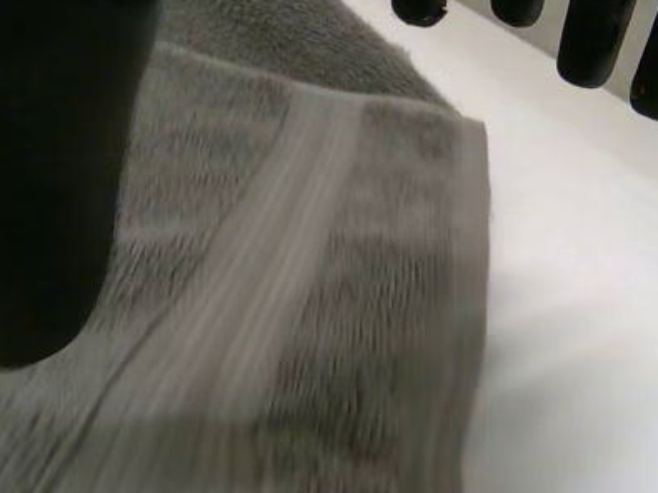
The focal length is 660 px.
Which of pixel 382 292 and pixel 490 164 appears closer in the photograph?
pixel 382 292

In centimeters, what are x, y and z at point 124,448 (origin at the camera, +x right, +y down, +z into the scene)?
(-4.2, 4.2, 14.0)

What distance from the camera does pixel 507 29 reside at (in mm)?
713

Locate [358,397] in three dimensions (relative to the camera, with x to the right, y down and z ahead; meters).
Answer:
(0.008, 0.041, 0.180)

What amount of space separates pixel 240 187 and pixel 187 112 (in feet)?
0.195

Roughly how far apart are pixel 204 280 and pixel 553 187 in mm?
257

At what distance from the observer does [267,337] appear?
0.193 metres

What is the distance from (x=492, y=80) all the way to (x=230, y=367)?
16.72 inches

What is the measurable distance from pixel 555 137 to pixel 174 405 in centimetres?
38.5

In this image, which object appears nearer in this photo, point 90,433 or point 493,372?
point 90,433

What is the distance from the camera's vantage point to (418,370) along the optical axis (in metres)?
0.197

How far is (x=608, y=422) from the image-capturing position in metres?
0.231

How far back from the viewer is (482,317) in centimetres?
23.5

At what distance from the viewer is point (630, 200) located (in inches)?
16.15

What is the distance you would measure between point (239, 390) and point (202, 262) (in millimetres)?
58

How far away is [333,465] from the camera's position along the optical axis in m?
0.149

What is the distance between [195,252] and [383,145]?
0.457 feet

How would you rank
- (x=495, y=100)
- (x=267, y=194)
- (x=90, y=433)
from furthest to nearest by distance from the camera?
(x=495, y=100) → (x=267, y=194) → (x=90, y=433)

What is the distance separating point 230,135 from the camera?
0.290 metres

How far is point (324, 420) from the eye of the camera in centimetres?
16.8

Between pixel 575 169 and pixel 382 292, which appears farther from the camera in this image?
pixel 575 169

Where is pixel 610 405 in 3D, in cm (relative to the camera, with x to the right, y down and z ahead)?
(10.7, 6.0, 23.9)

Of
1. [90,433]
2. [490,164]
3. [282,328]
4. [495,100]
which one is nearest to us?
[90,433]
